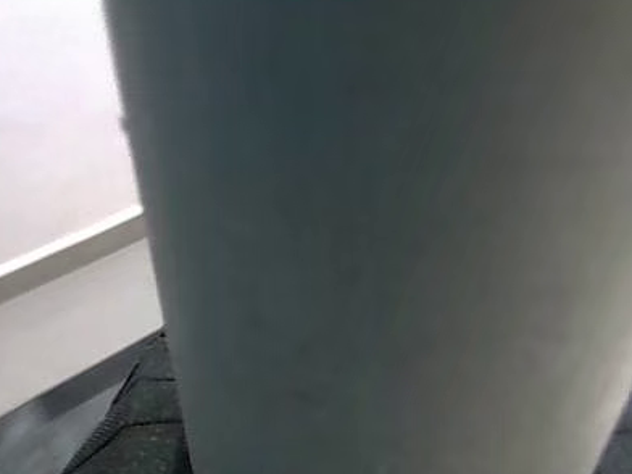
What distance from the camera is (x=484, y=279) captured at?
0.042 m

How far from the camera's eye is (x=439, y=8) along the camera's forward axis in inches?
1.33

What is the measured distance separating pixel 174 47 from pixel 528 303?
2.7 centimetres

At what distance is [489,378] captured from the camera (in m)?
0.047

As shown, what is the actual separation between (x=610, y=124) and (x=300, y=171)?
0.058ft

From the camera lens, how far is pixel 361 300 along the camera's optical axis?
44 mm

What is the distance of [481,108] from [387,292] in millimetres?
13

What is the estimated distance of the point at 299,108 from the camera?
0.037 meters

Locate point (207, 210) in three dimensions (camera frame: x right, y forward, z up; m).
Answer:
(-0.007, 0.043, 0.002)

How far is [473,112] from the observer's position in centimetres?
3.6

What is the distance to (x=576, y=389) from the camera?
0.163 ft

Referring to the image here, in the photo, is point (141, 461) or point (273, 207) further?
point (141, 461)

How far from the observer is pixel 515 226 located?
0.131ft

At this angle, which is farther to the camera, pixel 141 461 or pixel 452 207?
pixel 141 461

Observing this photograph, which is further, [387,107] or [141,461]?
[141,461]

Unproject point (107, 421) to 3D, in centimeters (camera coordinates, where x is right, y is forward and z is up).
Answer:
(-2.3, 6.8, -2.0)

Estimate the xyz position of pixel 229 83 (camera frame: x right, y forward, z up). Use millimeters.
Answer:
(-5, 38, 9)

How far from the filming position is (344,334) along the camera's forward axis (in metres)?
0.045
